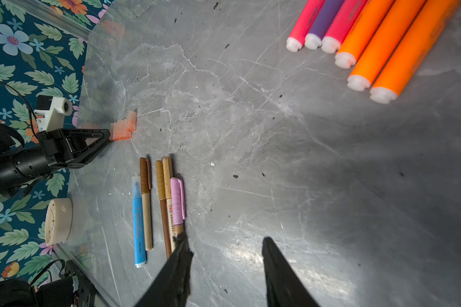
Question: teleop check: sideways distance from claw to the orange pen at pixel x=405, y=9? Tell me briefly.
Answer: About 12 centimeters right, I think.

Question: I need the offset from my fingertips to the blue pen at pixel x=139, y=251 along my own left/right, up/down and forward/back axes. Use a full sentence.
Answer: The move is 13 centimeters left, 17 centimeters down and 11 centimeters forward.

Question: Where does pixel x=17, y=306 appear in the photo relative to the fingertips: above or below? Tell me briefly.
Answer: In the photo, pixel x=17, y=306 is below the fingertips.

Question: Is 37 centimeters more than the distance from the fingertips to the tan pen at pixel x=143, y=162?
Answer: yes

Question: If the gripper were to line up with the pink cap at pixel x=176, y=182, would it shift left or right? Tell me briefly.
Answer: Left!

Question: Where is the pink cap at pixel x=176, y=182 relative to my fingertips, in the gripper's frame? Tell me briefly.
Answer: Move 6 centimeters left, 6 centimeters down and 13 centimeters forward.

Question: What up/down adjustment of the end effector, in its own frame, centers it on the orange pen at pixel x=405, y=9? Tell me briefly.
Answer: You'd move 11 centimeters up.

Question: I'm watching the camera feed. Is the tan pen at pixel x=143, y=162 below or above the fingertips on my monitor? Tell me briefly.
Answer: The tan pen at pixel x=143, y=162 appears above the fingertips in the frame.

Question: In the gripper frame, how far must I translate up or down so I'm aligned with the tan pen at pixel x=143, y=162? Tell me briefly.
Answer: Go 6 centimeters down.

